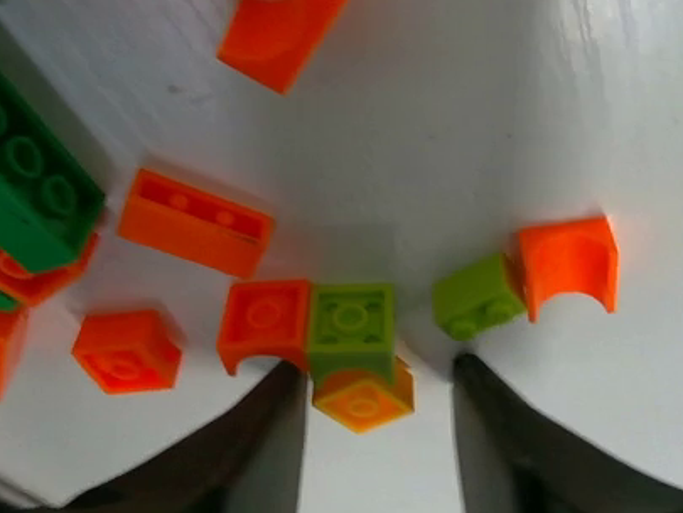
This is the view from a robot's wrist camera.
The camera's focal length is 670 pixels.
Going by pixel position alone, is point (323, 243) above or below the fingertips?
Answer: Above.
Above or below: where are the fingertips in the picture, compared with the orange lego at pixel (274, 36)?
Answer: Below.
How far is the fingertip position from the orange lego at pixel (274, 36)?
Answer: 8.5 centimeters.
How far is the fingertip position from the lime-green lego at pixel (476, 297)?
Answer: 3.8 centimeters.
